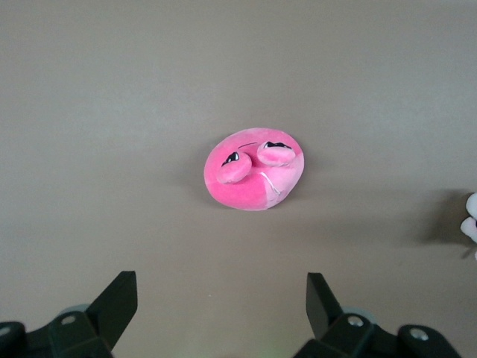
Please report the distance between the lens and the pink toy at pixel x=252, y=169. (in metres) Around 0.464 m.
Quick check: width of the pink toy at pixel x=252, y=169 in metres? The pink toy at pixel x=252, y=169: about 0.181 m.
